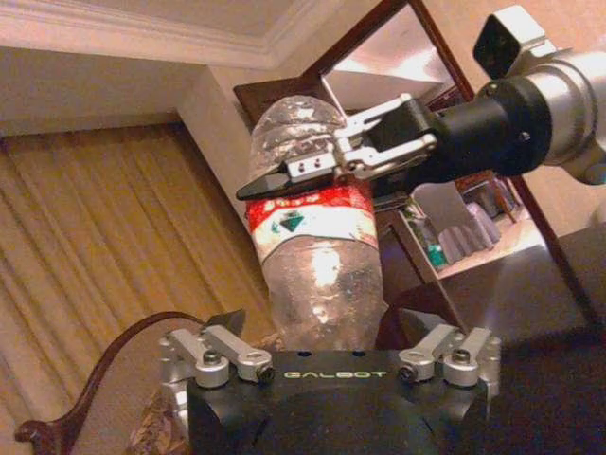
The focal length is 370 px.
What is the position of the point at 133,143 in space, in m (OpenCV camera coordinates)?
(-1.237, -0.634, 2.681)

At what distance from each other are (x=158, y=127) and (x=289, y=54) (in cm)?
115.7

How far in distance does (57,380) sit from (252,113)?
1.708 metres

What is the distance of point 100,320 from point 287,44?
2202 mm

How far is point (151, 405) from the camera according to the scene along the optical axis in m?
1.340

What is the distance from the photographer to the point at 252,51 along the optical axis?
2.657 m

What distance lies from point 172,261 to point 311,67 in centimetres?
166.0

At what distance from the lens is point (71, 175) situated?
88.79 inches

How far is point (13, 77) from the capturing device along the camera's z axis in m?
1.640

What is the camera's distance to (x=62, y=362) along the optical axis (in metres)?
1.810

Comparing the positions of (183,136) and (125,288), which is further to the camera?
(183,136)

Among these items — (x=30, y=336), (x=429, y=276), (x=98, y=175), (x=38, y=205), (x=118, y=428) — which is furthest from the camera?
(x=429, y=276)

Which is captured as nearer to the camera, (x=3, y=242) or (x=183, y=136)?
(x=3, y=242)

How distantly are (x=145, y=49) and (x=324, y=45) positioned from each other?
119.2 cm

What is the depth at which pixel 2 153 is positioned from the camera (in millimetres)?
2035

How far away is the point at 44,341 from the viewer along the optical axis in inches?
70.52

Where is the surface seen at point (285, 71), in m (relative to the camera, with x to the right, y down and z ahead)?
(-0.146, -1.196, 2.783)

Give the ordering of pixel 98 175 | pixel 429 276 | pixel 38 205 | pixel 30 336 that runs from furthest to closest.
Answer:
pixel 429 276, pixel 98 175, pixel 38 205, pixel 30 336

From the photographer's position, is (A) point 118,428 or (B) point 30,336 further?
(B) point 30,336

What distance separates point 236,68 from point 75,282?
1.637 m

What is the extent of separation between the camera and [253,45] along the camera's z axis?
104.62 inches

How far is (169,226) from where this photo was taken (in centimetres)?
260.2

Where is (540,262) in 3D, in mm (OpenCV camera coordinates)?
(441, 58, 694)
